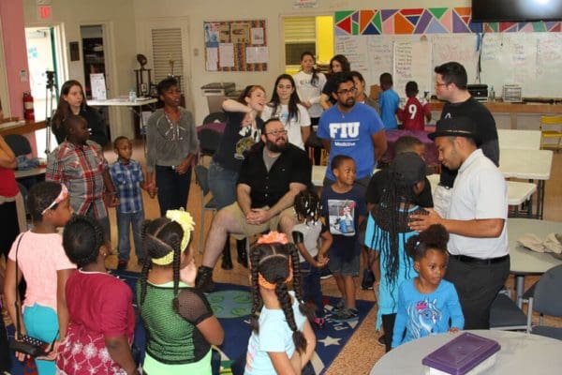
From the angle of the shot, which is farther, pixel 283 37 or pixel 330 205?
pixel 283 37

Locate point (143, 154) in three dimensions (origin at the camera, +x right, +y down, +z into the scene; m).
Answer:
(-2.34, -0.57, 12.20)

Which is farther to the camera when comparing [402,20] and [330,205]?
[402,20]

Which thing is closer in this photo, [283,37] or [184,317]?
[184,317]

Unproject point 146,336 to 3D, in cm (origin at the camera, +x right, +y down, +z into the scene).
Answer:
(-57, 63, 305)

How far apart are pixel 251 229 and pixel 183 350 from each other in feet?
8.58

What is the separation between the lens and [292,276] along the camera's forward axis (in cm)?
298

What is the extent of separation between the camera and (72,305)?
2959mm

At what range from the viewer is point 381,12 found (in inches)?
482

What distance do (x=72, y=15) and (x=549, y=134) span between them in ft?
26.7

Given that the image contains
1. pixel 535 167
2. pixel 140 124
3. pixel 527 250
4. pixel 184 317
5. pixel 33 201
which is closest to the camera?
pixel 184 317

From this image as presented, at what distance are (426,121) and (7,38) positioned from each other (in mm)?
6019

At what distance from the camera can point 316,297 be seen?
16.7ft

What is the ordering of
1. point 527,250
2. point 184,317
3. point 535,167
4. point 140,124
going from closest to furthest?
point 184,317, point 527,250, point 535,167, point 140,124

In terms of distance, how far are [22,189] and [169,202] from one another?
129 centimetres

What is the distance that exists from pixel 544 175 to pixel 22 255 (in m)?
4.32

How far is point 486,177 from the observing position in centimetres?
338

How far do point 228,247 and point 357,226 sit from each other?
173 cm

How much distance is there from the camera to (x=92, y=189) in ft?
17.9

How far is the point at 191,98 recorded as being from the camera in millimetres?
14008

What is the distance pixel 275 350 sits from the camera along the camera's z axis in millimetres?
2818

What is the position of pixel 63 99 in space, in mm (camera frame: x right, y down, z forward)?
(-1905, -766, 6246)

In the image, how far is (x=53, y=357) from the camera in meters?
3.30
